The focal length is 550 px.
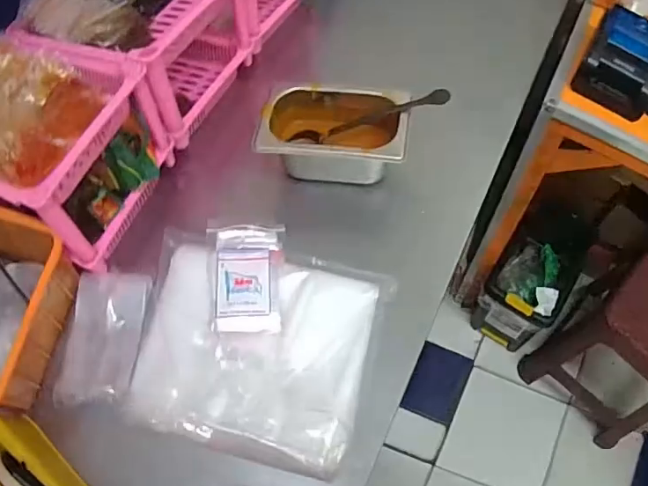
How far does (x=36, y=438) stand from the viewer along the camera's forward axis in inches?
21.13

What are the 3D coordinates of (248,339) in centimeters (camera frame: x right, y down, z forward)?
(-8.4, 10.2, 58.4)

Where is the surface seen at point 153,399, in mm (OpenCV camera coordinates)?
(-195, 164, 566)

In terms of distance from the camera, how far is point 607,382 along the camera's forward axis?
53.03 inches

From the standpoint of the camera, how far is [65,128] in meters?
0.583

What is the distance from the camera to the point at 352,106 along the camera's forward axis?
2.192ft

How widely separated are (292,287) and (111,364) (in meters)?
0.235

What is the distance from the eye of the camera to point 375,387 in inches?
22.86

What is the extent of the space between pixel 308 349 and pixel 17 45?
0.569m

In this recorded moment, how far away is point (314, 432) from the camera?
0.538 metres

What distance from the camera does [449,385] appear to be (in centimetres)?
138.6

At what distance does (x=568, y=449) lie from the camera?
1306mm

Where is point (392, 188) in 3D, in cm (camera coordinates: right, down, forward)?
(8.9, -7.3, 71.8)

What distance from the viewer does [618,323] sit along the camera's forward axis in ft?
3.240
